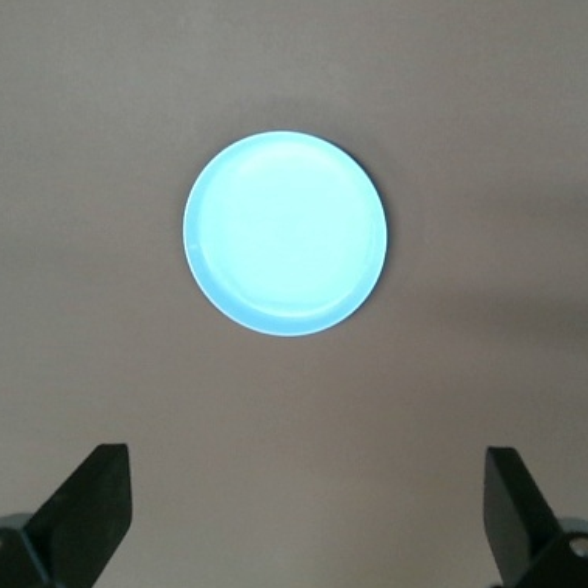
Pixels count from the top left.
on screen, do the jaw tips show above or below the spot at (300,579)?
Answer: above
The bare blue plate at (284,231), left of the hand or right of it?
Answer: left
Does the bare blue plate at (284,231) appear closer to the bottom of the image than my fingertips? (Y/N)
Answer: N
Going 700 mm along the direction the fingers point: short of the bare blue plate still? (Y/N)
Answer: N
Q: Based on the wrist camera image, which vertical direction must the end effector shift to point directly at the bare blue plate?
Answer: up
